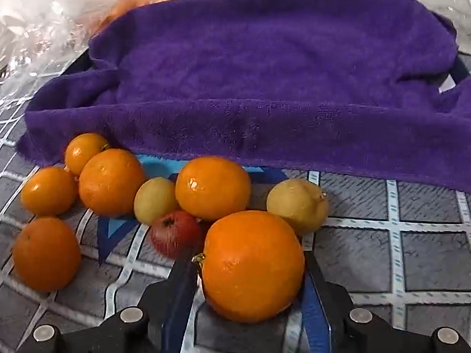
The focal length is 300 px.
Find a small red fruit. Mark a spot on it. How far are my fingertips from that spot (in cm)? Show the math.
Where the fingertips would meet: at (248, 265), depth ≈ 12.9 cm
Small red fruit: at (173, 232), depth ≈ 13.0 cm
Ahead = object depth - fingertip depth = 13.0 - 12.9 = 0.1 cm
Right of the fingertips ≈ -3.3 cm
Down from the fingertips ≈ -1.4 cm
Distance = √(ahead² + right² + down²) = √(0.1² + (-3.3)² + (-1.4)²) = 3.6 cm
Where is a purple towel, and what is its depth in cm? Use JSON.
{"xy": [330, 81], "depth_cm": 20.1}
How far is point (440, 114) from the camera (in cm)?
12.4
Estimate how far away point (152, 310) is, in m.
0.076
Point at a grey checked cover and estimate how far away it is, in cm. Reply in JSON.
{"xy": [411, 267], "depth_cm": 11.6}
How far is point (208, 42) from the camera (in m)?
0.271
